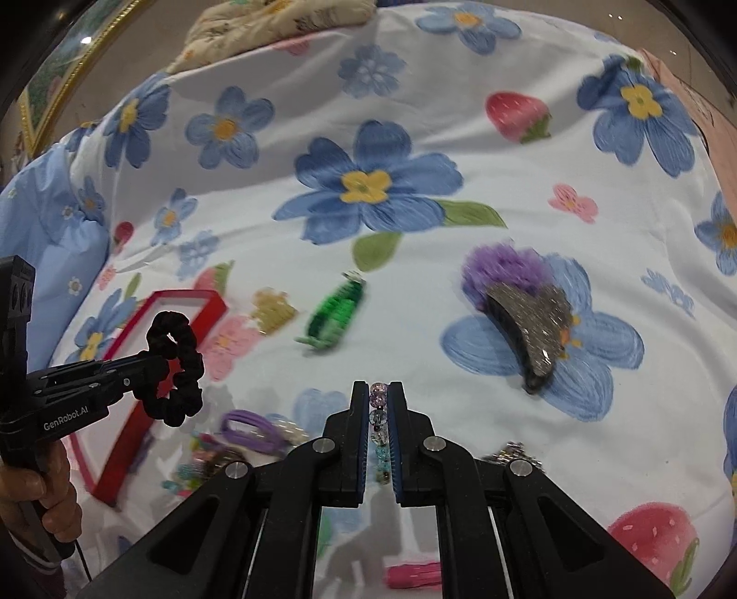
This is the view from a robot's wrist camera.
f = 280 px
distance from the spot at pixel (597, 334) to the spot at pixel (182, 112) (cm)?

around 70.3 cm

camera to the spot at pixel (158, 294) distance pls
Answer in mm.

around 375 mm

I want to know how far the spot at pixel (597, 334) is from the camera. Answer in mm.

around 183 mm

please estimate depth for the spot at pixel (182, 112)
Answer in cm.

around 34.0 cm

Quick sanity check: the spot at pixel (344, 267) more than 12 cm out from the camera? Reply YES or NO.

YES

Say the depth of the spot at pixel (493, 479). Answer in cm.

around 6.1 cm

